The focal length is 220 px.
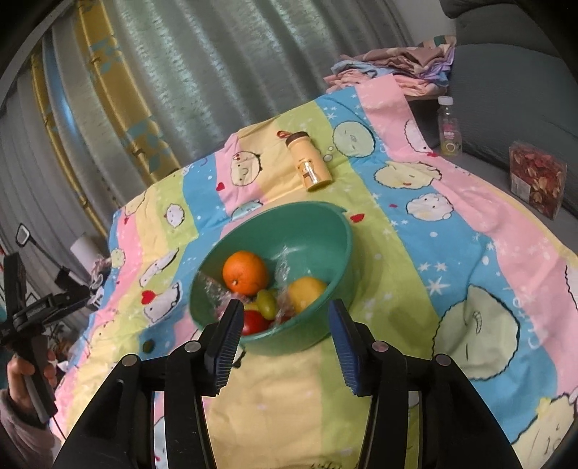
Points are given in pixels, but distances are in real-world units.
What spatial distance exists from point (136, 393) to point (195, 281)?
241 millimetres

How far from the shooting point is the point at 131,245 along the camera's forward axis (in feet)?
2.242

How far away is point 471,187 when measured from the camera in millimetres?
308

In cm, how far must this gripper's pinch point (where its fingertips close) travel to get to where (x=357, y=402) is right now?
11.8

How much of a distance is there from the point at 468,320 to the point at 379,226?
20.4 centimetres

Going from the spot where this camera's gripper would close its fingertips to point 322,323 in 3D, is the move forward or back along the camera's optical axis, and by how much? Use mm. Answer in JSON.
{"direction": "forward", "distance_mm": 58}

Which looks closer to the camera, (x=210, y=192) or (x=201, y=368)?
(x=201, y=368)

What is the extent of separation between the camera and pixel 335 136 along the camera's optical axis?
1.703ft

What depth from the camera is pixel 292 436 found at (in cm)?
14.5

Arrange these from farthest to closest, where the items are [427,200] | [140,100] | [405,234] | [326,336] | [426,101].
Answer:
[140,100]
[426,101]
[427,200]
[405,234]
[326,336]

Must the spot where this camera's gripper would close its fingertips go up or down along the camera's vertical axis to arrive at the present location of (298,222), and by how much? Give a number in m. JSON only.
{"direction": "up", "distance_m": 0.071}

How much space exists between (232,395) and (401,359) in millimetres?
204

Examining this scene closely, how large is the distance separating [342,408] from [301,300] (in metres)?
0.112

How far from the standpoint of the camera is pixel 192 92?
793 millimetres

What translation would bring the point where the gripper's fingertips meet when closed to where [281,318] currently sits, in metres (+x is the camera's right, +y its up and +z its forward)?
(-0.006, -0.030, 0.071)

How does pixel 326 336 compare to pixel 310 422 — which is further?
pixel 326 336

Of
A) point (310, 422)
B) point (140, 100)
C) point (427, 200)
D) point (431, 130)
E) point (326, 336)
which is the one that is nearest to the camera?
point (310, 422)

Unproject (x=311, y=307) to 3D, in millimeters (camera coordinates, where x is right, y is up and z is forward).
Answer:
(19, -47, 168)

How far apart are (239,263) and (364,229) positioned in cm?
19.6

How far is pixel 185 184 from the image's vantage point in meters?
0.624

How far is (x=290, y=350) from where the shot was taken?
205 mm

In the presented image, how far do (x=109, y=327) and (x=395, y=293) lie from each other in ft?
2.223

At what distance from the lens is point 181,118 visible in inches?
33.30

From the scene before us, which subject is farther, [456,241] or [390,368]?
[456,241]

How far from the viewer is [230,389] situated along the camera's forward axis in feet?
0.667

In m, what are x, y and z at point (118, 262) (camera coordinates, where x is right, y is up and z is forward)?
(-0.654, -0.059, 0.684)

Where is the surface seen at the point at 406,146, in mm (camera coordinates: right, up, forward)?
(322, 272, 498)
